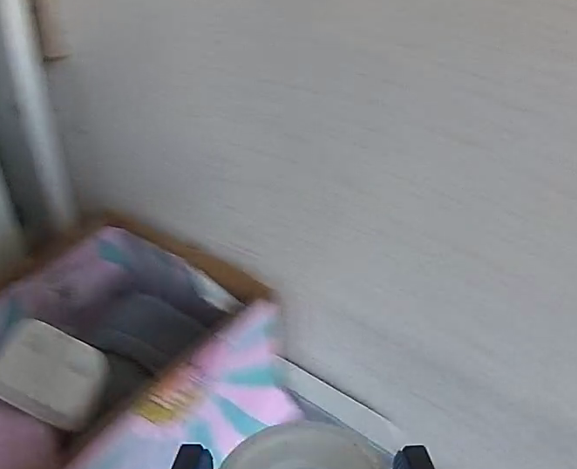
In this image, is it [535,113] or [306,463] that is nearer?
[306,463]

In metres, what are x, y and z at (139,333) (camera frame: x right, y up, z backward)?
(-0.093, -0.060, -0.321)

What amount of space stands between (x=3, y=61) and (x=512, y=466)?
43.0 cm

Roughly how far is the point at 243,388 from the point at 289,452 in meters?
0.218

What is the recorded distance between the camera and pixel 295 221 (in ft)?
0.961

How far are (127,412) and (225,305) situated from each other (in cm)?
10.1

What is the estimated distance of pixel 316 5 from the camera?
0.226 m

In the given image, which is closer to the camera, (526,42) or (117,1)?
(526,42)

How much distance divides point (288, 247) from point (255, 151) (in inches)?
2.27

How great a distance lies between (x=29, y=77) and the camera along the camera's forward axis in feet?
1.150

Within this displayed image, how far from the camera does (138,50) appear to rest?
308 millimetres

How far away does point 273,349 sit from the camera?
34.5 centimetres

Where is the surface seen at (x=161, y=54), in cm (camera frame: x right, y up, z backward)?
(-7.4, 10.7, -29.8)

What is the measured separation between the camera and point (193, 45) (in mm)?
281

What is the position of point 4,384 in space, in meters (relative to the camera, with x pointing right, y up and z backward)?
(-0.153, -0.075, -0.251)

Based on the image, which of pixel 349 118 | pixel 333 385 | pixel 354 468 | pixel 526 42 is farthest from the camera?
pixel 333 385

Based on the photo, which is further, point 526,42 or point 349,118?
point 349,118

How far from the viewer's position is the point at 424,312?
267 millimetres

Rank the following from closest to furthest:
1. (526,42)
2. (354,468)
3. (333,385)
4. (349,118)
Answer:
1. (354,468)
2. (526,42)
3. (349,118)
4. (333,385)

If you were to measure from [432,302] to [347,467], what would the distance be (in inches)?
6.24

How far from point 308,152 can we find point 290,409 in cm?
19.2

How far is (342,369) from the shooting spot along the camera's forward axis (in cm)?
32.3

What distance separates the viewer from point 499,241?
0.221 meters
